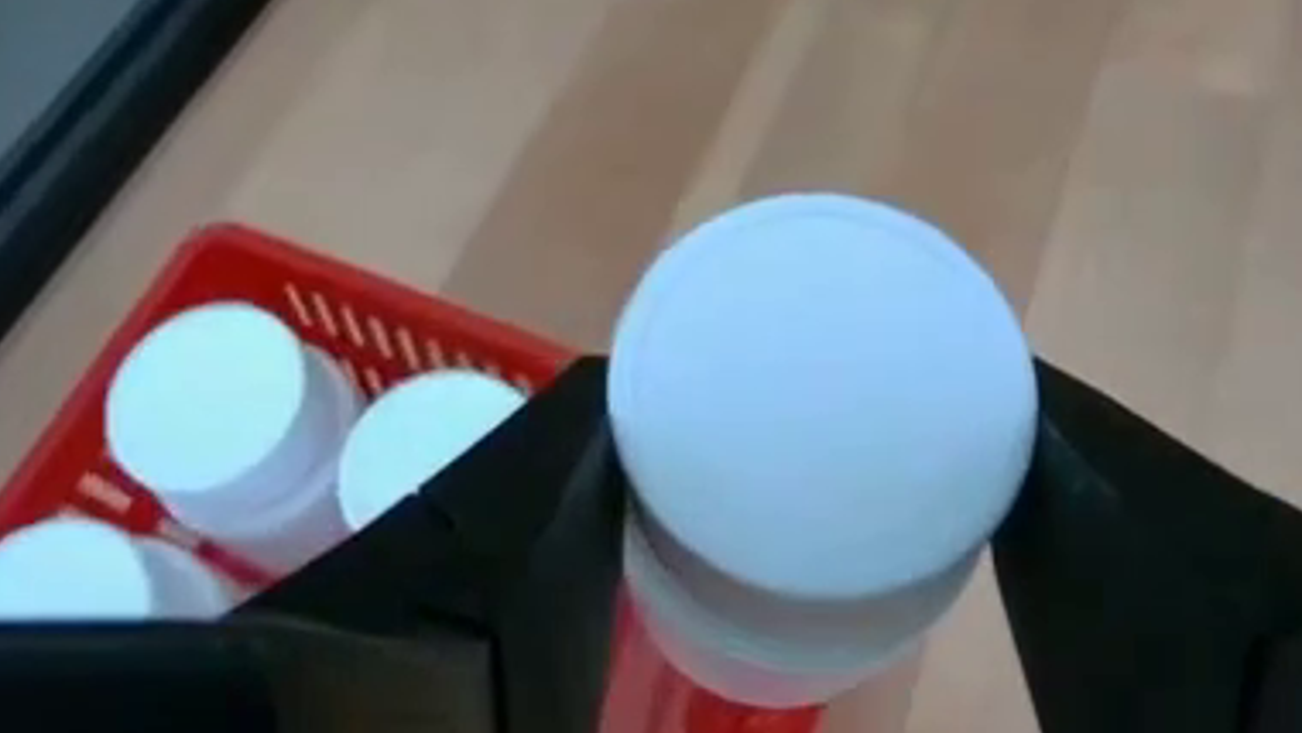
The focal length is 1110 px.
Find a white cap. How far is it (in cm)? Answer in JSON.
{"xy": [443, 409], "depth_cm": 18.3}
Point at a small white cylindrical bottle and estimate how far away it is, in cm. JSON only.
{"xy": [231, 402], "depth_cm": 18.5}
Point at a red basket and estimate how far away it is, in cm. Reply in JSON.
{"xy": [412, 333], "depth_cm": 22.0}
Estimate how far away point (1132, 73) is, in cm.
31.0
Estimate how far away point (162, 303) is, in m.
0.22
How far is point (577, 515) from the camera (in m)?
0.07
